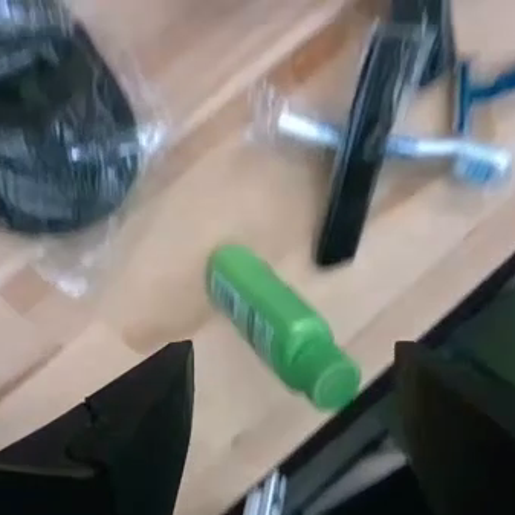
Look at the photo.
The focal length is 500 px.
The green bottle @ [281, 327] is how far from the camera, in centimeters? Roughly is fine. That's 20 cm.
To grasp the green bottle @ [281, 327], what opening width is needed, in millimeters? I'd say 31 mm.
